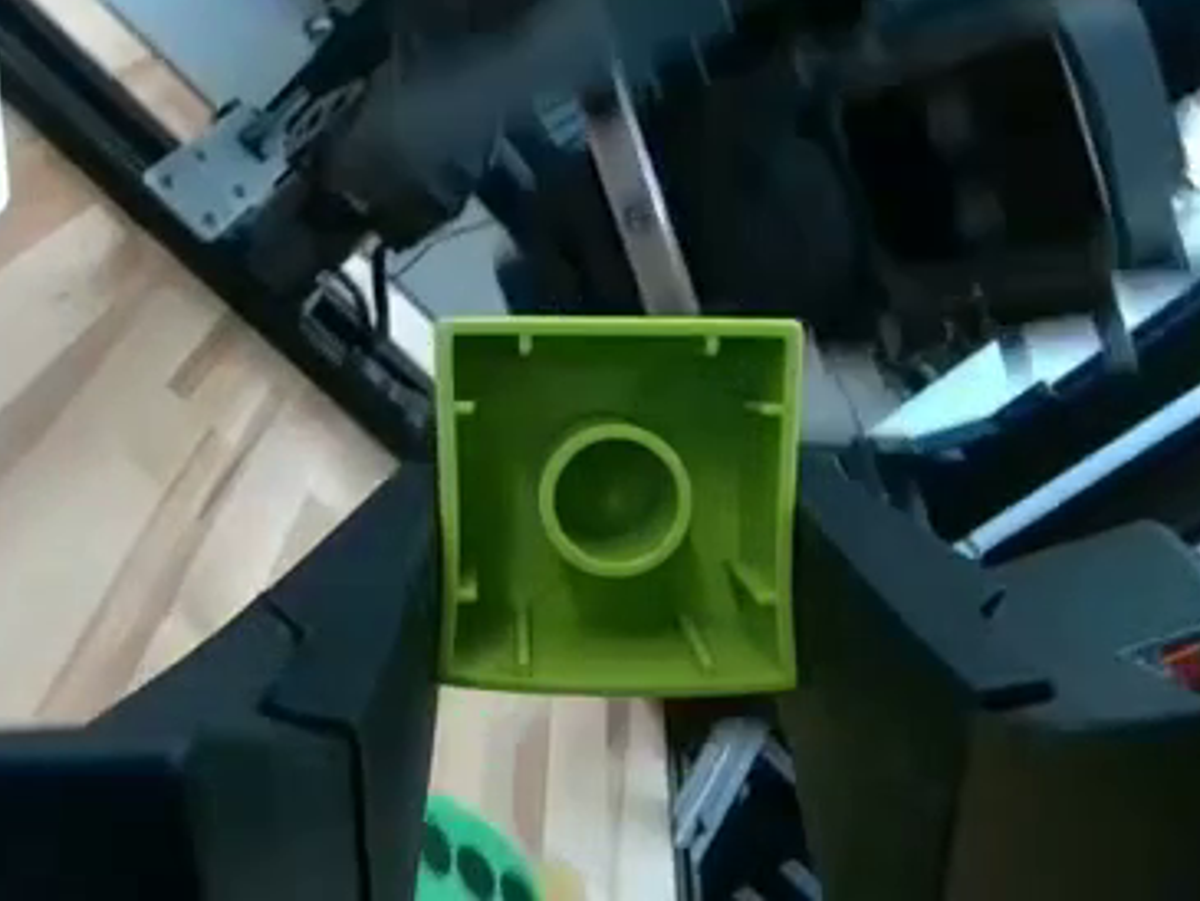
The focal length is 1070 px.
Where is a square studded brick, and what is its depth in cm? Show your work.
Position in the image: (619, 508)
Endpoints: (618, 317), (618, 695)
Size in pixels = 695 - 317 = 378 px
Actual size ≈ 3.2 cm
Distance from the camera = focal length * actual size / size in pixels = 1070 * 3.2 / 378 = 9.1 cm
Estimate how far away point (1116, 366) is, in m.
0.548
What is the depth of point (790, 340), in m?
0.088
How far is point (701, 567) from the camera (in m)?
0.095
